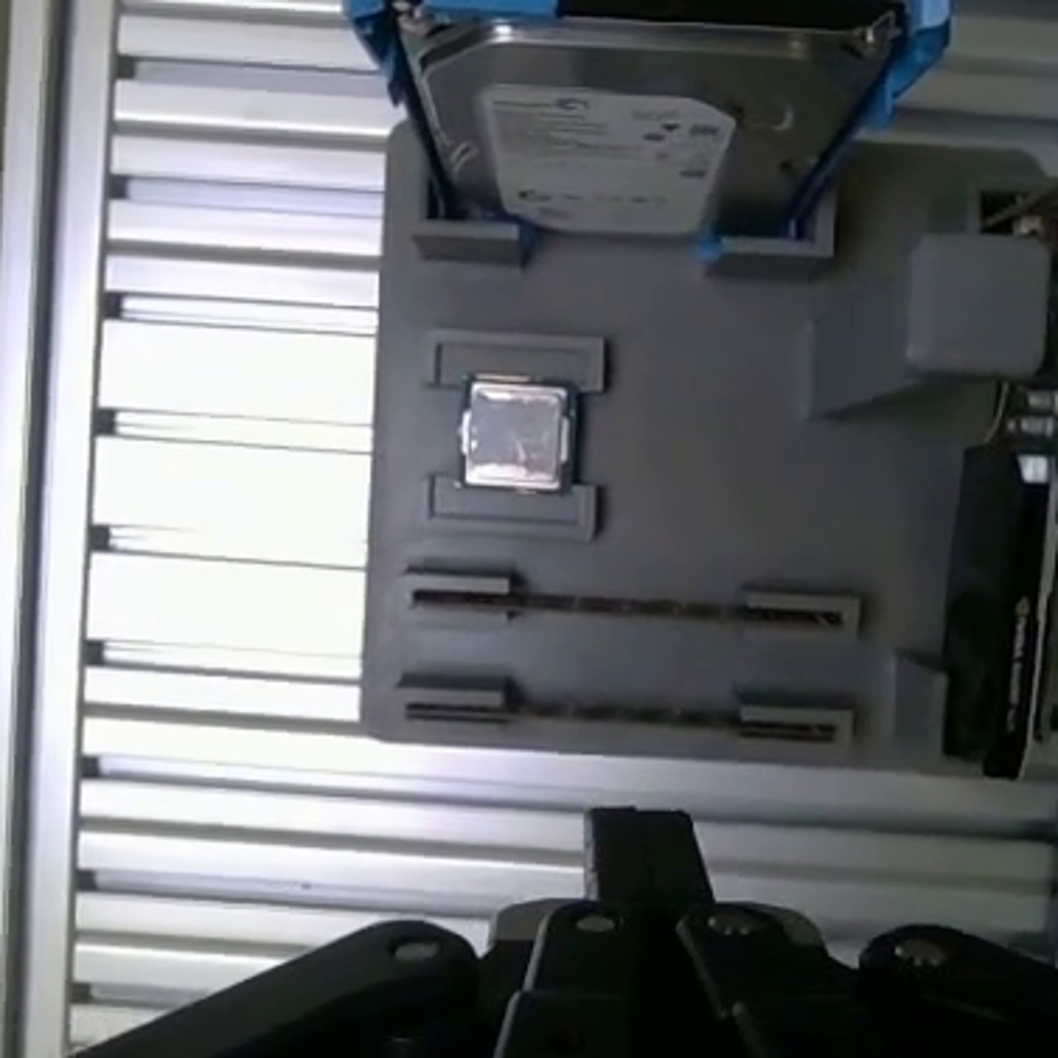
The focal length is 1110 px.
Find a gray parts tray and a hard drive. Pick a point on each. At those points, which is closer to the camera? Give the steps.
Gray parts tray: at (722, 587), depth ≈ 36.7 cm
Hard drive: at (630, 88), depth ≈ 24.0 cm
Depths: 24.0 < 36.7
Closer: hard drive
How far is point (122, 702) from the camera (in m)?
0.381
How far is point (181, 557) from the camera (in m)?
0.377
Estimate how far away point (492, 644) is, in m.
0.368
